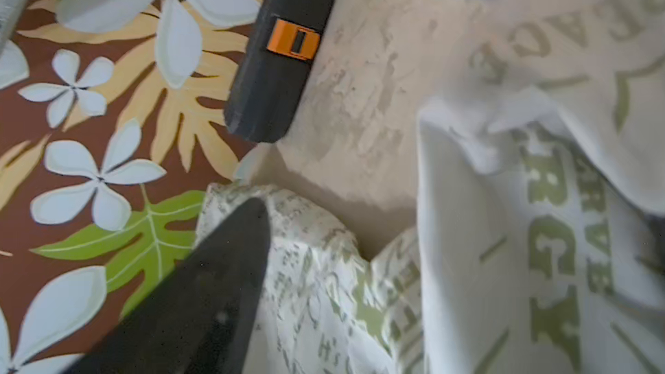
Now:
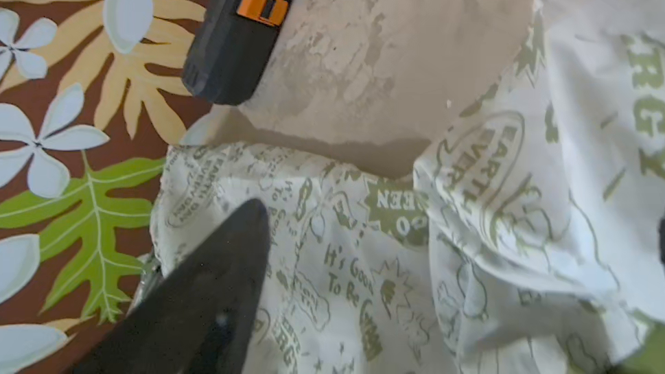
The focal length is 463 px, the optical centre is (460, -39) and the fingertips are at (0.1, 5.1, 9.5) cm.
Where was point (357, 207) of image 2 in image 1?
[345, 298]
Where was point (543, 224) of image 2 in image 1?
out of view
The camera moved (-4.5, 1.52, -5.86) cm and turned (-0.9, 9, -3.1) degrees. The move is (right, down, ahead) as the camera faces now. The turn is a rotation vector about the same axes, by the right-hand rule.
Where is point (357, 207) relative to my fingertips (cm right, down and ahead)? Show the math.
Match in image 1: (345, 298)
Lens distortion: small
With the camera's turn undone = (345, 298) rotated by (0.9, -9, 3.1) degrees = (247, 297)
Parallax in x = 247 - 357 = -110 px
Pixels from centre = 247 - 460 = -213 px
Depth = (focal length * move right - pixels from centre * move ahead) / parallax = (463 * (-4.5) - (-213) * (-5.86)) / (-110) = (-2083.5 - 1248.18) / (-110) = -3331.68 / (-110) = 30.3 cm
Right of the camera ≈ -6.8 cm
Down from the camera ≈ 15.1 cm
Offset = (right, down, depth) - fingertips = (-6.8, 15.1, 30.3) - (0.1, 5.1, 9.5) = (-6.9, 10.0, 20.8) cm
Would the fingertips close on that exact spot? no
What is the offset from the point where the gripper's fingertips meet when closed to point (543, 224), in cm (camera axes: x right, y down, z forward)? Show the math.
Match in image 1: out of view, so can't triangulate
Estimated depth ≈ 16.2 cm
Right of the camera ≈ 2.9 cm
Down from the camera ≈ 8.6 cm
Offset = (right, down, depth) - fingertips = (2.9, 8.6, 16.2) - (0.1, 5.1, 9.5) = (2.8, 3.5, 6.7) cm
Would the fingertips close on that exact spot? no
